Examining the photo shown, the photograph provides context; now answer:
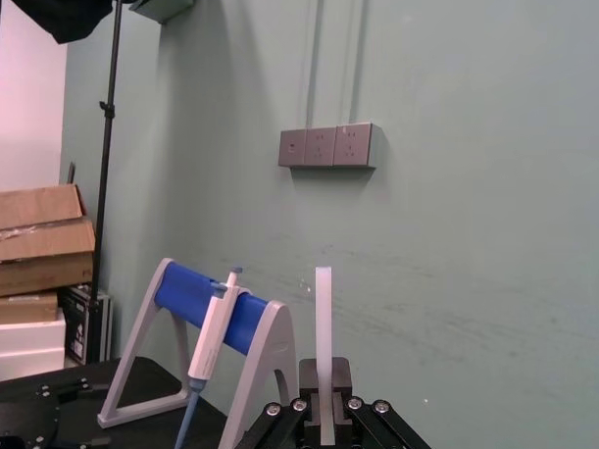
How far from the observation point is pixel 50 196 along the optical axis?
1661 mm

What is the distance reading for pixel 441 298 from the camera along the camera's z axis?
27.25 inches

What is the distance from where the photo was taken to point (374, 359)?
781mm

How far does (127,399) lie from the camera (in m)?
0.70

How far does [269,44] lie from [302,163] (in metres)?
0.39

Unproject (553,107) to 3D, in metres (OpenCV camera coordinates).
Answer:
(0.390, -0.180, 0.591)

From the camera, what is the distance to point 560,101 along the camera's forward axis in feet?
1.92

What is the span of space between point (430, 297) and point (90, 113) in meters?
2.01

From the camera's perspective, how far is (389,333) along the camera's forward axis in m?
0.76

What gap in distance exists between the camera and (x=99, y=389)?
47.1 cm

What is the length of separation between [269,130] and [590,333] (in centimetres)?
80.4

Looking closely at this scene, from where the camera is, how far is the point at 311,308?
90.1 centimetres

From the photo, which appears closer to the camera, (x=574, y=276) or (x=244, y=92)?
(x=574, y=276)

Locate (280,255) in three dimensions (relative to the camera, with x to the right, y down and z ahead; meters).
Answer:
(-0.047, 0.078, 0.976)

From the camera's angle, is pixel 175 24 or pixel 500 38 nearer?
pixel 500 38

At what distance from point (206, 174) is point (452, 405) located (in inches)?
36.09

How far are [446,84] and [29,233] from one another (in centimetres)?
167.5

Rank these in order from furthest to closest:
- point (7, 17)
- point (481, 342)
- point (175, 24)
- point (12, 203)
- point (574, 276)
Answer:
point (7, 17) → point (12, 203) → point (175, 24) → point (481, 342) → point (574, 276)

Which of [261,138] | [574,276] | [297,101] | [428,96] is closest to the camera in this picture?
[574,276]

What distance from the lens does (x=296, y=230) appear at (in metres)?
0.94

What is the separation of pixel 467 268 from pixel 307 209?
391 mm

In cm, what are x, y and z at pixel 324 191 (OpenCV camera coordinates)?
(5.9, -7.5, 88.9)

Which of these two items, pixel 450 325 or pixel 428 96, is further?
pixel 428 96
